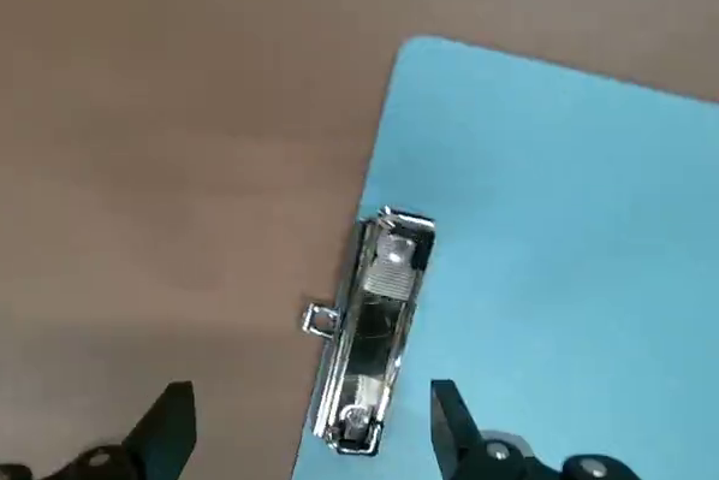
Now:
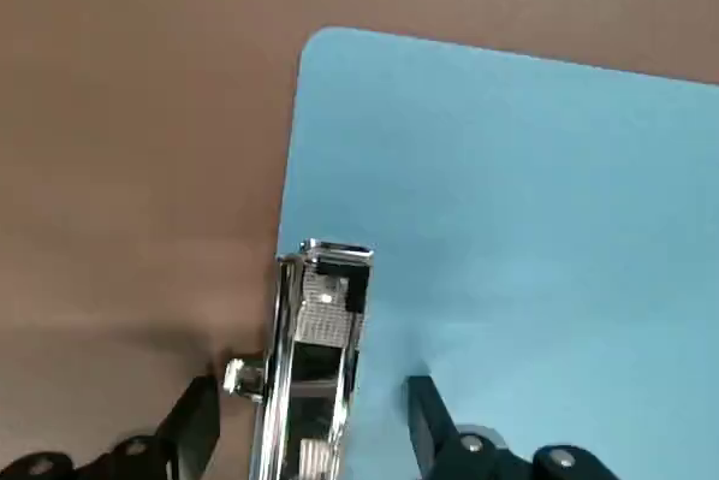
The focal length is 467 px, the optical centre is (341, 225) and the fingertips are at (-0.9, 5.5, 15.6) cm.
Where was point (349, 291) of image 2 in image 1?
[414, 252]
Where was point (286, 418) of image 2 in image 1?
[348, 356]
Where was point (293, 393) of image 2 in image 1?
[358, 335]
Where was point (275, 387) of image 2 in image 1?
[344, 326]
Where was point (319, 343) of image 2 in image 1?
[384, 294]
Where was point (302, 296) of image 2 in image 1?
[375, 252]
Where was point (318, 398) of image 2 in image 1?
[377, 342]
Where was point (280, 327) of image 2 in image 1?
[354, 278]
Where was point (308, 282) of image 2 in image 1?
[381, 241]
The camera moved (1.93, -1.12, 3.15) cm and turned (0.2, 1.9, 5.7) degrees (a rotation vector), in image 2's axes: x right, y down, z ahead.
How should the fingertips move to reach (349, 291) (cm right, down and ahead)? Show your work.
In image 1: (414, 252)
Lens distortion: small
Without the rotation = (414, 252) rotated by (-0.2, -1.9, -5.7) degrees = (401, 247)
Shift in x = 401 − 349 = 52 px
Pixels from centre = 401 − 341 = 60 px
Depth = (focal length × move right − pixels from centre × move ahead) ÷ shift = (467 × 1.93 − 60 × 3.15) ÷ 52 = (901.31 − 189) ÷ 52 = 712.31 ÷ 52 = 13.7 cm
Right of the camera = (x − centre x) × depth ÷ focal length = (349 − 341) × 13.7 ÷ 467 = 0.2 cm
Down from the camera = (y − centre y) × depth ÷ focal length = (291 − 225) × 13.7 ÷ 467 = 1.9 cm
Offset = (right, down, depth) − fingertips = (0.2, 1.9, 13.7) − (-0.9, 5.5, 15.6) = (1.1, -3.6, -1.9) cm
Would the fingertips close on that exact spot? no
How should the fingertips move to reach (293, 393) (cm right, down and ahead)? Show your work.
In image 1: (358, 335)
Lens distortion: small
Without the rotation = (358, 335) rotated by (-0.2, -1.9, -5.7) degrees = (353, 335)
Shift in x = 353 − 293 = 60 px
Pixels from centre = 353 − 341 = 12 px
Depth = (focal length × move right − pixels from centre × move ahead) ÷ shift = (467 × 1.93 − 12 × 3.15) ÷ 60 = (901.31 − 37.8) ÷ 60 = 863.51 ÷ 60 = 14.4 cm
Right of the camera = (x − centre x) × depth ÷ focal length = (293 − 341) × 14.4 ÷ 467 = -1.5 cm
Down from the camera = (y − centre y) × depth ÷ focal length = (393 − 225) × 14.4 ÷ 467 = 5.2 cm
Offset = (right, down, depth) − fingertips = (-1.5, 5.2, 14.4) − (-0.9, 5.5, 15.6) = (-0.6, -0.3, -1.2) cm
Would the fingertips close on that exact spot? yes
